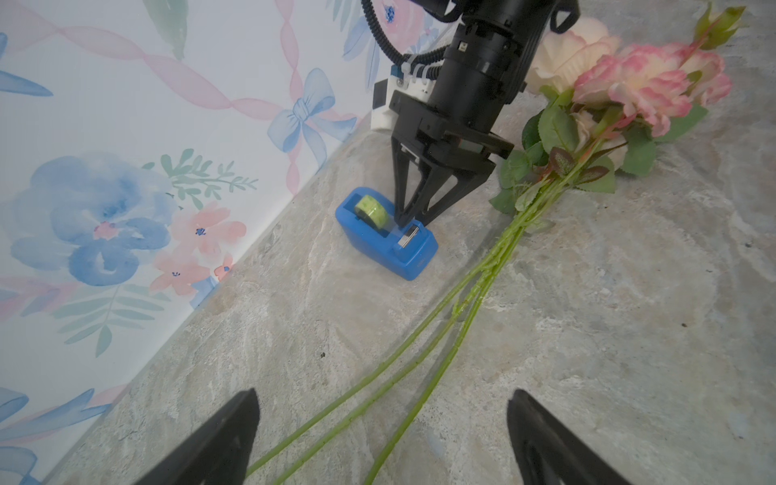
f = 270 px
How far left or right of the fingertips is the yellow-green tape roll, in inches? Format: JSON Use signs: + is right. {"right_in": -0.5}
How far off is the yellow-green tape roll from whoever took this picture, in inches? Format: JSON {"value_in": 11.4}
Is the gap between the fingertips and the blue tape dispenser smaller than 9 inches? Format: JSON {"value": true}
The bouquet: still ahead of the fingertips after they advance 3.9 inches in the direction they face? Format: JSON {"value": true}
Q: in the gripper frame, how should the end effector translate to align with the bouquet, in inches? Format: JSON Use signs: + is right and up. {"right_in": 7.3, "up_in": 3.6}
